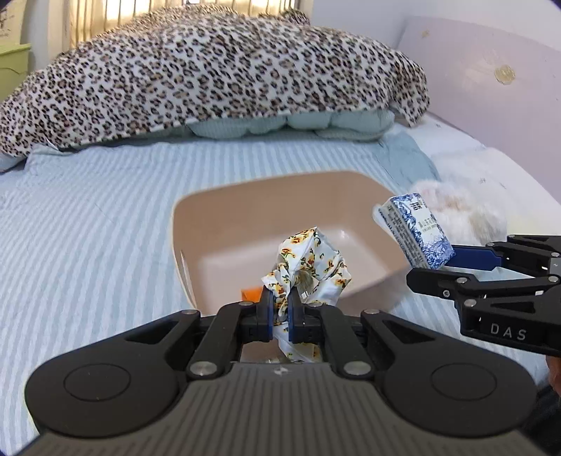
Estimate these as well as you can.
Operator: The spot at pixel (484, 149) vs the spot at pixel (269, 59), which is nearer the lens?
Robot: The spot at pixel (269, 59).
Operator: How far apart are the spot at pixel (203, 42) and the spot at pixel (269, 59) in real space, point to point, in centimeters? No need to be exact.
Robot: 18 cm.
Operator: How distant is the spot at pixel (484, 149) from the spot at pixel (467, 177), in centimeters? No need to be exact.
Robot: 30 cm.
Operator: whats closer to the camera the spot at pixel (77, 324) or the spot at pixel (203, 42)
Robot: The spot at pixel (77, 324).
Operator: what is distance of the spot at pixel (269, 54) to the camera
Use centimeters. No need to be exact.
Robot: 57 cm.
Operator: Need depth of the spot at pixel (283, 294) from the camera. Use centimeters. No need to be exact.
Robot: 14 cm.
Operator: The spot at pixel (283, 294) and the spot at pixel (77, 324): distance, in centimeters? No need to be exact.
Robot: 30 cm.
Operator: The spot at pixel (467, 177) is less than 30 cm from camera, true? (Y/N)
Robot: N.
